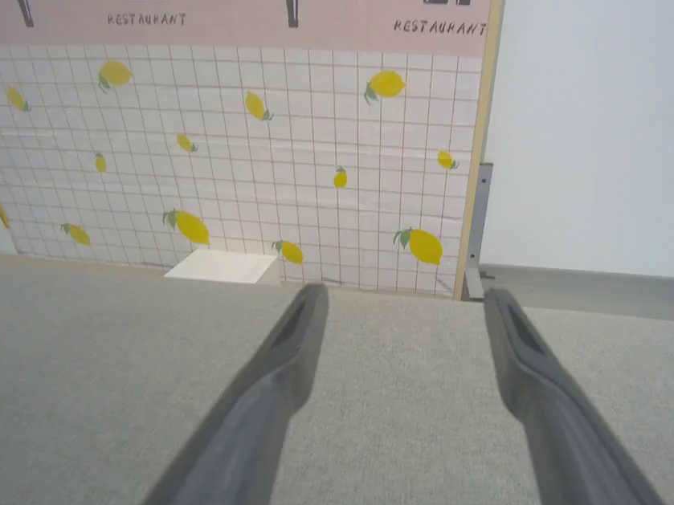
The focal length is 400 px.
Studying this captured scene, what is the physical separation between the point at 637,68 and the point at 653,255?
0.46 metres

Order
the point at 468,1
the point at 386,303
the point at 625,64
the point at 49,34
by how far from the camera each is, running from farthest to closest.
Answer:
the point at 49,34
the point at 625,64
the point at 468,1
the point at 386,303

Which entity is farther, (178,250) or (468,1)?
(178,250)

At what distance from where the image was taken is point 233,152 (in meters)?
0.88

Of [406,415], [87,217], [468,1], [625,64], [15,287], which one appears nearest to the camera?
[406,415]

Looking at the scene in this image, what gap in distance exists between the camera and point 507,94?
2.755 ft

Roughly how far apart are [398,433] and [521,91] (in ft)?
2.68

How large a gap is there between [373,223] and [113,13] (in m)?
0.65

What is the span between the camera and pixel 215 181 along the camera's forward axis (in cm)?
92.0

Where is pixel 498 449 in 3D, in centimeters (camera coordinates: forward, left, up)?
(26.0, -11.2, -13.8)

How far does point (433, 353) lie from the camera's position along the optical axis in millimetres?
349

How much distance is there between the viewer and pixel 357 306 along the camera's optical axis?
1.385 ft

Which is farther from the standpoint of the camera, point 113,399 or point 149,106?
point 149,106

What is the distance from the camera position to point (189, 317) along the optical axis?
1.348 ft

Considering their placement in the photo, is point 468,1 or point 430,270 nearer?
point 468,1

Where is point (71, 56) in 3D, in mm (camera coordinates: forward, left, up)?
(871, 538, 400)

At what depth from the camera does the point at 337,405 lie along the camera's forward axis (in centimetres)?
30.2

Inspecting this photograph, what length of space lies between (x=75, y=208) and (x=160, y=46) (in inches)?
18.72

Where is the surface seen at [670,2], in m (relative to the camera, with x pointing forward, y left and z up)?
(0.688, -0.652, 0.496)

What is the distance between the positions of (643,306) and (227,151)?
1.05 metres

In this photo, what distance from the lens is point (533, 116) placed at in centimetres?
84.4

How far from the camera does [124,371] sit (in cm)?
34.3

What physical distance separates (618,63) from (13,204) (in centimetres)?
146.6
